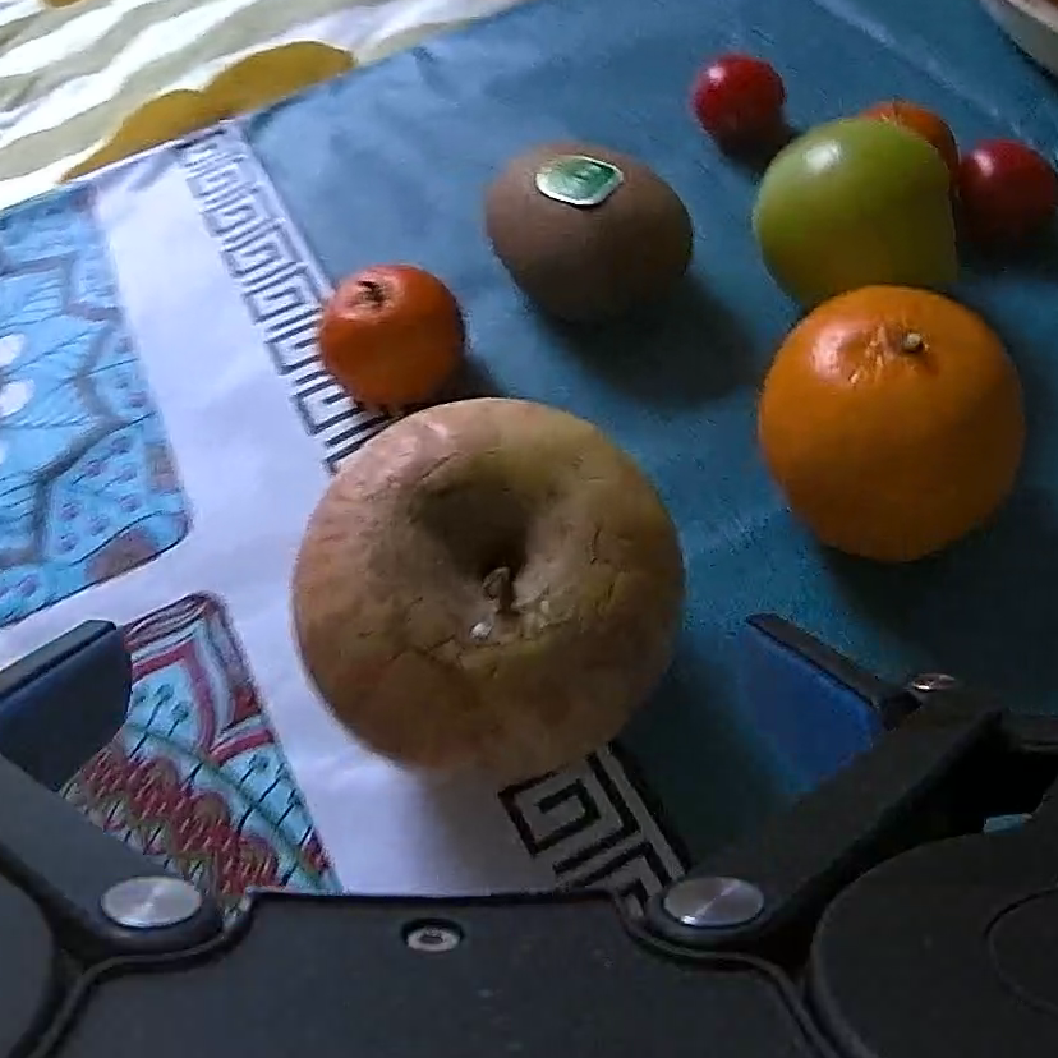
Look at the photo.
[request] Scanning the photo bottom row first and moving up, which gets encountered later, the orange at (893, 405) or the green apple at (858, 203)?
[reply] The green apple
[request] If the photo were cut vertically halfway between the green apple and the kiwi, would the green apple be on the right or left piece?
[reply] Right
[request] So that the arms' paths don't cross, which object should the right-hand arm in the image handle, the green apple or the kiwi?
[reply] The green apple
